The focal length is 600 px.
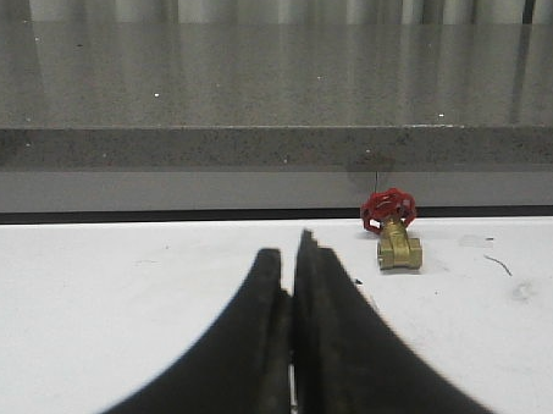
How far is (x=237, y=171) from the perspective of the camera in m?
0.573

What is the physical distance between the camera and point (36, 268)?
0.510 m

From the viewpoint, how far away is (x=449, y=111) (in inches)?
23.24

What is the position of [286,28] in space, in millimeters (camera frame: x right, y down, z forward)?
(18, -326, 1072)

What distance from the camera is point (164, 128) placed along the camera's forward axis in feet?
1.806

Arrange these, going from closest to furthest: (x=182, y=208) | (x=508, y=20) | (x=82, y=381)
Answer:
(x=82, y=381), (x=182, y=208), (x=508, y=20)

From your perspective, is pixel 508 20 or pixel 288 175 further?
pixel 508 20

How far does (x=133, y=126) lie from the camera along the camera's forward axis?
0.553m

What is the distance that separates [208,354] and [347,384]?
0.020 meters

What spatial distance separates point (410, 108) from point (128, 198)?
11.59 inches

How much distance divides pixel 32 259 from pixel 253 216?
199 mm

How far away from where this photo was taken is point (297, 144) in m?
0.559

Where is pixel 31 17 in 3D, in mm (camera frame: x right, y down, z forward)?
(-463, -358, 1130)

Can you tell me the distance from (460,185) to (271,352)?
530 mm

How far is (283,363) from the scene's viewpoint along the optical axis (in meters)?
0.088

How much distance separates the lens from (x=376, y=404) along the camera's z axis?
0.228 feet

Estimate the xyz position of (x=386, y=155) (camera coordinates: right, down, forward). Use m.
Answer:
(0.105, -0.049, 0.565)

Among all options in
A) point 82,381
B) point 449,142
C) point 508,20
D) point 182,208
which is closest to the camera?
point 82,381

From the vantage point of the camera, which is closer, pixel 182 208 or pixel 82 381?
pixel 82 381

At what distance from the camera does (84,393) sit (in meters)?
0.381

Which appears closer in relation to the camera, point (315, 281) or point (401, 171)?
point (315, 281)

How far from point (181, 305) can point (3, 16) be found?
92.1 cm

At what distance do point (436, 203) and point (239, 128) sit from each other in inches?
8.25
